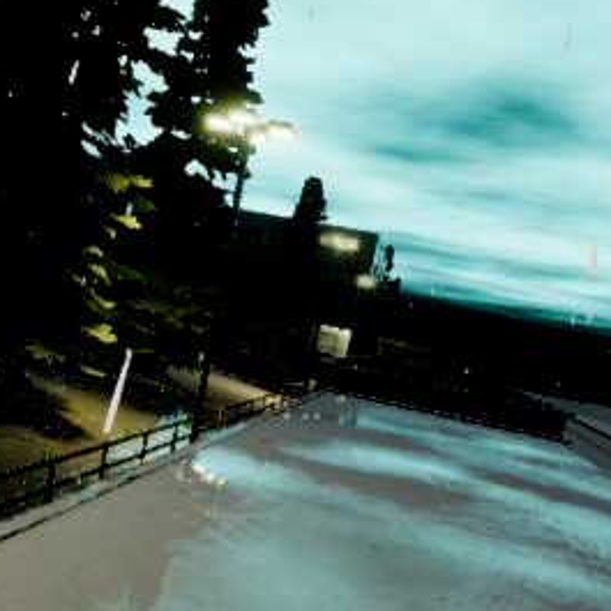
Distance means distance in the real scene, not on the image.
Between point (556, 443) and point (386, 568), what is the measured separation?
18.0ft

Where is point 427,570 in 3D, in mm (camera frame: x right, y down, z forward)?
(344, 754, 1984)

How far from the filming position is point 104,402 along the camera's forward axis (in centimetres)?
2600

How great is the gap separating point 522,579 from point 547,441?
521 cm

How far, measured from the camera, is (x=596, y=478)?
4906 millimetres

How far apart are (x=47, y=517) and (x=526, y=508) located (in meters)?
2.28

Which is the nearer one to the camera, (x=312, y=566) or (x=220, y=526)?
(x=312, y=566)

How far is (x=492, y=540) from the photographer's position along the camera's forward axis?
251 cm

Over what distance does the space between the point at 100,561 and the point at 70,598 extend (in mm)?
227

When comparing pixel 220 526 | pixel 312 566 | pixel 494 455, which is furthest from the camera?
pixel 494 455

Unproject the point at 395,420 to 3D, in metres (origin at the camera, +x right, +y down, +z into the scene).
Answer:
(0.73, 0.99, 6.03)

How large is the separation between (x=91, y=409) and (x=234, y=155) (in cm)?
1145

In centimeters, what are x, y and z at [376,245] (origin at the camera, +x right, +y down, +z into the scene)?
(702, -505, 7815)

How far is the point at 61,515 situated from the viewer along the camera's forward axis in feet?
5.92

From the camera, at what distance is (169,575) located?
1.54 m

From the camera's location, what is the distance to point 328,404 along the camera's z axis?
624cm

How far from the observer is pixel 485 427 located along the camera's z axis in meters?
7.13

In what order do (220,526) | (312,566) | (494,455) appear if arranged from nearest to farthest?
(312,566) → (220,526) → (494,455)

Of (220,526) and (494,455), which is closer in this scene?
(220,526)

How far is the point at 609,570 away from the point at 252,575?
4.64 ft

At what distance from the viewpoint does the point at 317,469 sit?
3182mm

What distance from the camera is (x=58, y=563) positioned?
147cm
